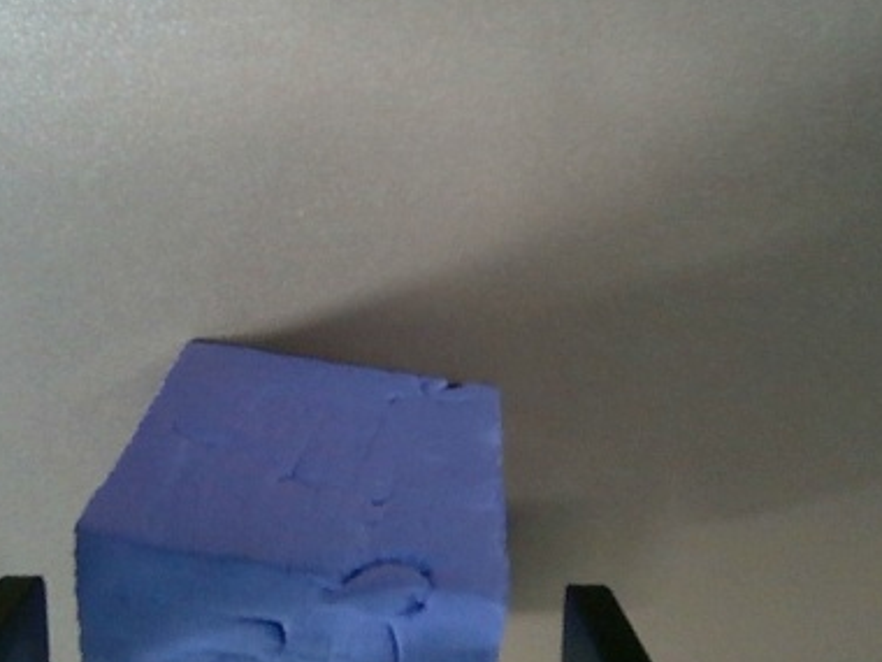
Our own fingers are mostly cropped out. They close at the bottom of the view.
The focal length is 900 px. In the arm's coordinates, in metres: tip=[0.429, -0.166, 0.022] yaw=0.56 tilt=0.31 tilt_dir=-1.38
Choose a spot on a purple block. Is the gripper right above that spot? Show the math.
Purple block: at (295, 572)
Going straight down, the gripper lands at: (305, 631)
Offset right in the image ≈ 0.006 m
Offset up in the image ≈ 0.039 m
Image right, in the arm's axes = (cos(yaw), sin(yaw)) = (cos(0.56), sin(0.56)) = (0.847, 0.531)
Image up, in the arm's axes = (-sin(yaw), cos(yaw)) = (-0.531, 0.847)
Move = offset right · image right + offset up · image up = 0.006 · (0.847, 0.531) + 0.039 · (-0.531, 0.847) = (-0.016, 0.036) m
Target = tip + move = (0.429, -0.166) + (-0.016, 0.036) = (0.413, -0.130) m
Length of the move = √((-0.016)² + 0.036²) = 0.039 m
Lined up (within 0.02 m)? 0.039 ≥ 0.02, so no
